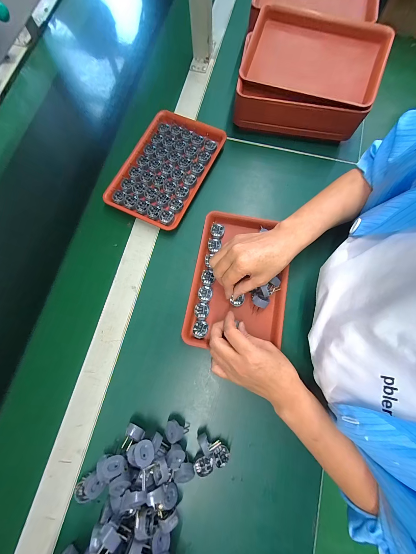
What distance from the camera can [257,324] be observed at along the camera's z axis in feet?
1.208

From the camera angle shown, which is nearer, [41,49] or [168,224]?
[168,224]

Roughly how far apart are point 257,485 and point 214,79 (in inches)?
32.69

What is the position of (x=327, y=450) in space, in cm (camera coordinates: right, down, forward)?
(14.9, 21.6, 27.1)

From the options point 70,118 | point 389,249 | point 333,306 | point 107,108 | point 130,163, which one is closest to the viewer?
point 389,249

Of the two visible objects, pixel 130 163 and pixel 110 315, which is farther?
pixel 130 163

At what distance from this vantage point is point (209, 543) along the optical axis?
0.301m

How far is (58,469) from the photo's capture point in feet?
1.053

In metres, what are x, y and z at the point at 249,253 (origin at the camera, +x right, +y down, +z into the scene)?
(0.056, -0.033, 0.297)

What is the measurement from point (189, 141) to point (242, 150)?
0.363 feet

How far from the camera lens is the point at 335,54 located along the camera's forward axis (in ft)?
1.331

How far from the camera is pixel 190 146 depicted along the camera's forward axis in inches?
17.31

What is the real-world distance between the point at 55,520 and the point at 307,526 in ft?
1.175

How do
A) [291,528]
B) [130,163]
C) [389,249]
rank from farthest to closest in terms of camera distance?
[130,163] → [291,528] → [389,249]

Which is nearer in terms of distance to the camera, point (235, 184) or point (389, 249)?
point (389, 249)

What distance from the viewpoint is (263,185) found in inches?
17.17

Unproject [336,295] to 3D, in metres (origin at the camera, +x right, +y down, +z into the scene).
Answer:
(0.164, 0.023, 0.276)

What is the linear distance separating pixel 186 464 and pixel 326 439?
0.194 metres

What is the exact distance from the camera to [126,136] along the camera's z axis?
3.472 feet

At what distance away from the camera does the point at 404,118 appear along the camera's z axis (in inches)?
9.86

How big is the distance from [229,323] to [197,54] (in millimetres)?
604

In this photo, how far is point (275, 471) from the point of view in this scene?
32.6 cm

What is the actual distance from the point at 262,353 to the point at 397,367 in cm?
13.5
